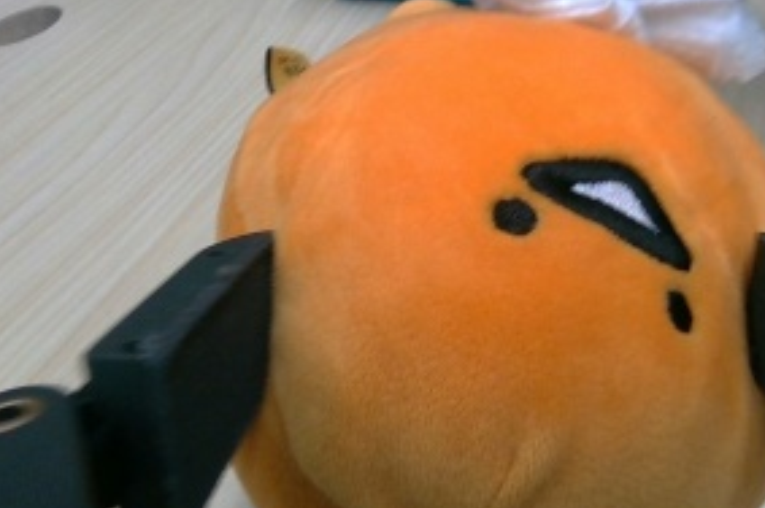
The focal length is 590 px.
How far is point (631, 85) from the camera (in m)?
0.09
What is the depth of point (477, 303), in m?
0.07
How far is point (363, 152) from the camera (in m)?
0.08
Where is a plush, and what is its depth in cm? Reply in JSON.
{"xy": [504, 179], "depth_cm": 8.0}
